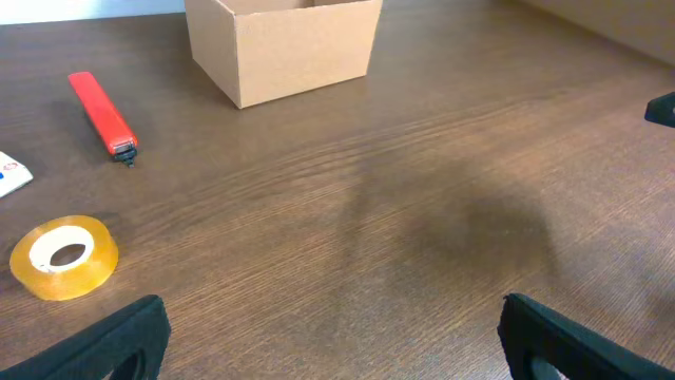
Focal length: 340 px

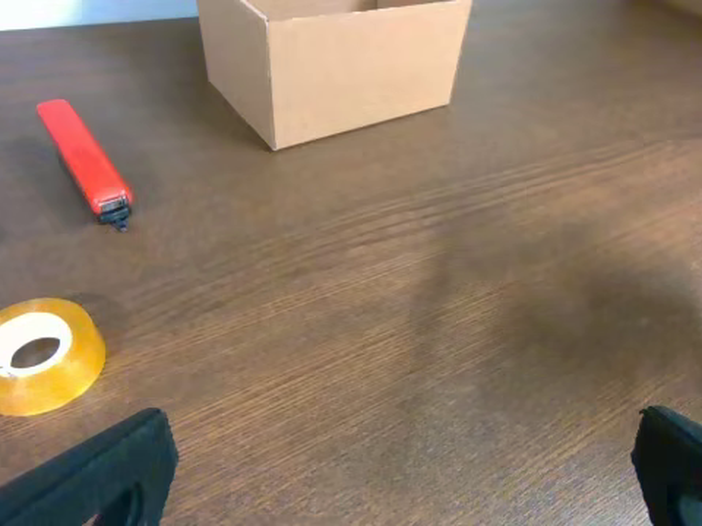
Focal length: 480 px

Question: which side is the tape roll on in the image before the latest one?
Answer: left

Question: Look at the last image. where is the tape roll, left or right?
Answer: left

